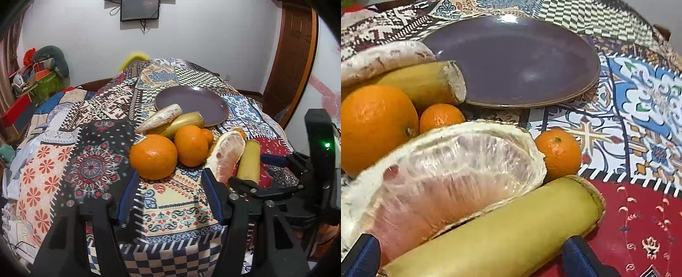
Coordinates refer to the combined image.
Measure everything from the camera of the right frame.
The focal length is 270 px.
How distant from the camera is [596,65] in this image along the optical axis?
0.255 metres

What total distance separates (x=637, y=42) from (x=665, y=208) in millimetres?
375

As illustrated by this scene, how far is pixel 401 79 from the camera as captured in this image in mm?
176

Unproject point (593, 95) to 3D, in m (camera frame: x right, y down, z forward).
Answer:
(0.079, -0.042, 0.247)

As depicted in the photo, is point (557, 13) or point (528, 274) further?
point (557, 13)

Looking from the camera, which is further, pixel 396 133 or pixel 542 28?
pixel 542 28

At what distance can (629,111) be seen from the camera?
236mm

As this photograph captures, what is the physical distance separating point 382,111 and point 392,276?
3.59 inches

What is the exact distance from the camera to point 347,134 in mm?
130

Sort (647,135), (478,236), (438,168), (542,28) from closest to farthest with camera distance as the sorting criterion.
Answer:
1. (478,236)
2. (438,168)
3. (647,135)
4. (542,28)

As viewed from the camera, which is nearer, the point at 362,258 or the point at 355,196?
the point at 362,258

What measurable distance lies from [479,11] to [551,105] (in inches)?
11.68

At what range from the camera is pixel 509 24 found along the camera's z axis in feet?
1.052

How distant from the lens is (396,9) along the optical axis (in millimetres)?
379

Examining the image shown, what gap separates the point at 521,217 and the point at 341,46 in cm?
31.3

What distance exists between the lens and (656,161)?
191mm

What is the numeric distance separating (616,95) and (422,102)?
0.184m

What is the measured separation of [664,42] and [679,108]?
14.03 inches

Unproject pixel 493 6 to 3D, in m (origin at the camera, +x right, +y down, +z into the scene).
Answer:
(-0.024, -0.236, 0.436)

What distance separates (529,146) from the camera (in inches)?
5.64

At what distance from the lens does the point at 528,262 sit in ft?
0.344

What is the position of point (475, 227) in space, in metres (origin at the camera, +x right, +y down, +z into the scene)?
(-0.015, 0.038, 0.108)

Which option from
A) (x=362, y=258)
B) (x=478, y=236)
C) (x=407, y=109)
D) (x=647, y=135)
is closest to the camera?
(x=362, y=258)
